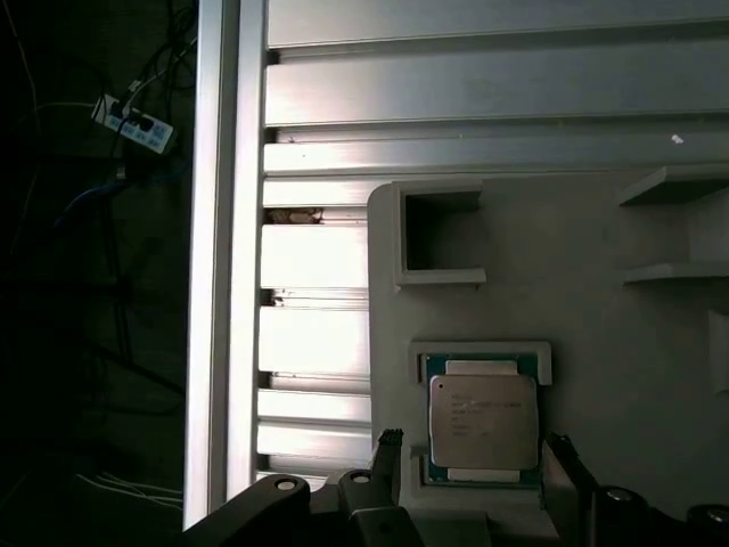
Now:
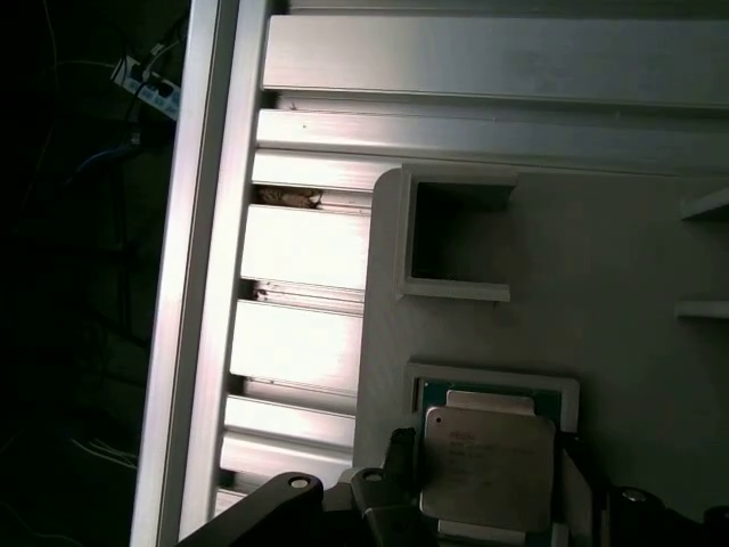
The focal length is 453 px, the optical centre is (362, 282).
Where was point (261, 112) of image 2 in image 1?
[265, 146]
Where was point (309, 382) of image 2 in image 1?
[327, 370]
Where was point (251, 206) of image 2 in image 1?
[264, 227]
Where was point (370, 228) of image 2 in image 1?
[368, 235]
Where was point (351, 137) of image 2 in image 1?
[343, 161]
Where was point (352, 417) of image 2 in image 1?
[368, 396]
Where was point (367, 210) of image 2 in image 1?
[363, 221]
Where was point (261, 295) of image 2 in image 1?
[278, 302]
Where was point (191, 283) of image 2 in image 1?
[218, 296]
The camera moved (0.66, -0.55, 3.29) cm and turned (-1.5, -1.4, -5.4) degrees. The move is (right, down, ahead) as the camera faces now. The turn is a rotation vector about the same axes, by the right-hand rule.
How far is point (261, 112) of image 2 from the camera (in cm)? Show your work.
Match in image 1: (265, 146)
Lens distortion: small
Corrected for the turn = (265, 146) rotated by (1.5, 1.4, 5.4) degrees = (290, 126)
Disparity in x = 290 − 261 = 29 px
Pixels from centre = 290 − 362 = -72 px
Depth = (focal length × move right − pixels from centre × move ahead) / disparity = (453 × 0.66 − (-72) × 3.29) / 29 = (298.98 − (-236.88)) / 29 = 535.86 / 29 = 18.5 cm
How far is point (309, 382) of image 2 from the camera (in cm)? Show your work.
Match in image 1: (327, 370)
Lens distortion: small
Corrected for the turn = (327, 370) rotated by (1.5, 1.4, 5.4) degrees = (331, 354)
Disparity in y = 354 − 382 = -28 px
Pixels from centre = 354 − 282 = 72 px
Depth = (focal length × move down − pixels from centre × move ahead) / disparity = (453 × (-0.55) − 72 × 3.29) / (-28) = (-249.15 − 236.88) / (-28) = -486.03 / (-28) = 17.4 cm
